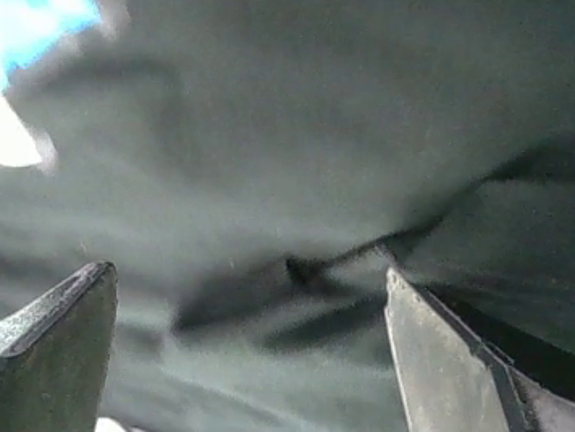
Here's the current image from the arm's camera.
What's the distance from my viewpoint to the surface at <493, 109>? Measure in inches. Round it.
4 inches.

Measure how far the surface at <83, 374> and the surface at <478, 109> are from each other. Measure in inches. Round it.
3 inches.

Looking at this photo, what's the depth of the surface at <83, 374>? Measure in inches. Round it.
5 inches.

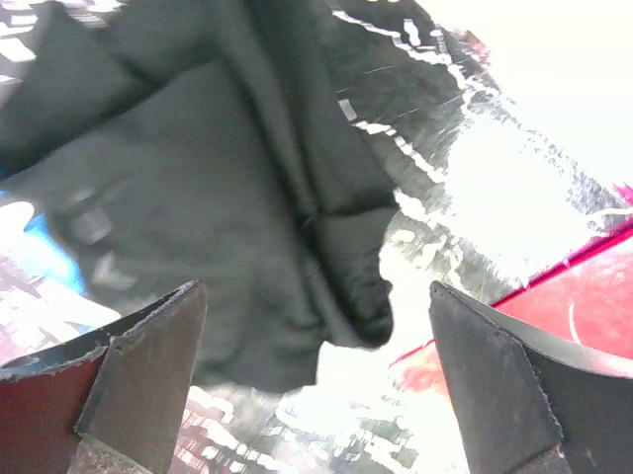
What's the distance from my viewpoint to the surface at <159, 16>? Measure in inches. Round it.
9 inches.

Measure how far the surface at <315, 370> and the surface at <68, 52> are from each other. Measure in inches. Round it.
11 inches.

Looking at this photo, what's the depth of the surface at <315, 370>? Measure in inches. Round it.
12 inches.

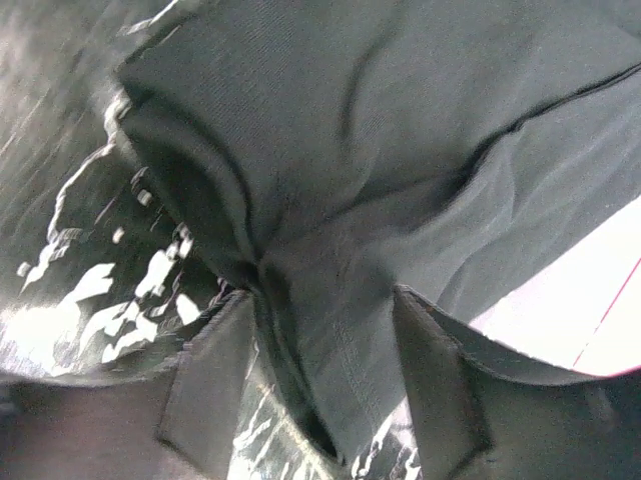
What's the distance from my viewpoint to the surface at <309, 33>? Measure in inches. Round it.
5 inches.

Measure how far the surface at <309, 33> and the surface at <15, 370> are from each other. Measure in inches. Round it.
6 inches.

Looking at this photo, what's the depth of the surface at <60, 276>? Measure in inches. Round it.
5 inches.

